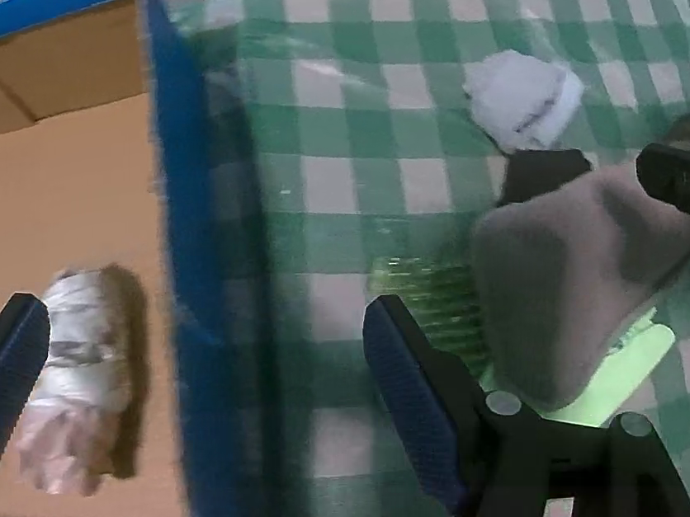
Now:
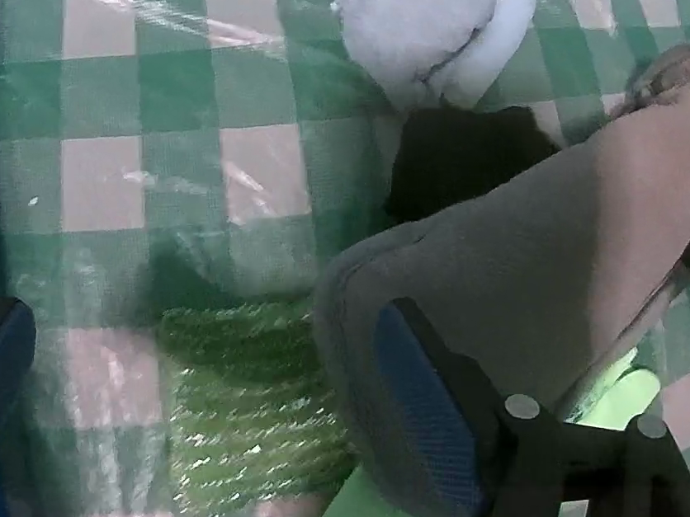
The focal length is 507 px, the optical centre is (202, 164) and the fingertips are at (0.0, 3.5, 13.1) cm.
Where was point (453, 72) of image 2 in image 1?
[535, 128]
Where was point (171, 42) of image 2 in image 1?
[365, 102]
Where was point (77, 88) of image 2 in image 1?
[309, 125]
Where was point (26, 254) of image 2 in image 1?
[283, 225]
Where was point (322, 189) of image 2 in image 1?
[459, 198]
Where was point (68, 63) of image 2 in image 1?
[300, 108]
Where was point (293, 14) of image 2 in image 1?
[437, 91]
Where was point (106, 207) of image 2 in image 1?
[332, 199]
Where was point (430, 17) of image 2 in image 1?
[522, 94]
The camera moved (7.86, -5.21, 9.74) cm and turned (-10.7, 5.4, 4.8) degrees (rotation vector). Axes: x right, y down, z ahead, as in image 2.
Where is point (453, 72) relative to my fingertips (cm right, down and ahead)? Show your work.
In image 1: (535, 128)
Lens distortion: too large to triangulate
Depth by eye ≈ 17.0 cm
Right of the camera ≈ 9.3 cm
Down from the camera ≈ -3.5 cm
From the fingertips = (right, down, depth) - fingertips = (9.3, -3.5, 17.0) - (0.0, 3.5, 13.1) = (9.3, -7.0, 3.9) cm
If I closed now, would that point be between the fingertips? no
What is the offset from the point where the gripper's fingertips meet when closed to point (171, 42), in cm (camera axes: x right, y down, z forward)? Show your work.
In image 1: (365, 102)
Lens distortion: too large to triangulate
Depth by eye ≈ 19.6 cm
Right of the camera = (x - centre x) * depth / focal length = (171 - 202) * 19.6 / 507 = -1.2 cm
Down from the camera = (y - centre y) * depth / focal length = (42 - 164) * 19.6 / 507 = -4.7 cm
From the fingertips = (right, down, depth) - fingertips = (-1.2, -4.7, 19.6) - (0.0, 3.5, 13.1) = (-1.2, -8.2, 6.5) cm
If I closed now, would that point be between the fingertips? no
